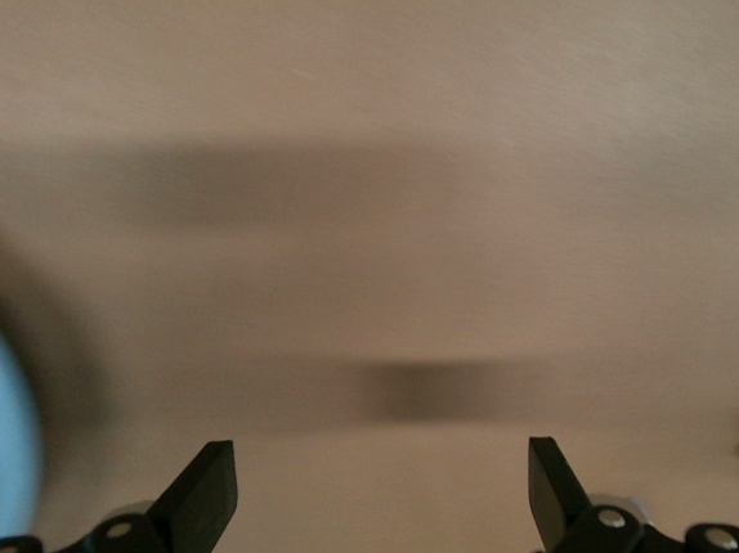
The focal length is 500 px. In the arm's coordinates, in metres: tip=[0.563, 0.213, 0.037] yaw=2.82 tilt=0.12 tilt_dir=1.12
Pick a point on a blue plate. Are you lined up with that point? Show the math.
Blue plate: pixel (21, 448)
Where the gripper would land: (389, 387)
Offset right in the image ≈ -0.140 m
Offset up in the image ≈ -0.015 m
Image right, in the arm's axes = (cos(yaw), sin(yaw)) = (cos(2.82), sin(2.82)) = (-0.949, 0.316)
Image up, in the arm's axes = (-sin(yaw), cos(yaw)) = (-0.316, -0.949)
Move = offset right × image right + offset up × image up = -0.140 × (-0.949, 0.316) + (-0.015) × (-0.316, -0.949) = (0.138, -0.030) m
Goal = tip + move = (0.563, 0.213) + (0.138, -0.030) = (0.701, 0.183) m
Distance to move = √(0.138² + (-0.030)²) = 0.141 m
Lined up (within 0.02 m)? 0.141 ≥ 0.02, so no
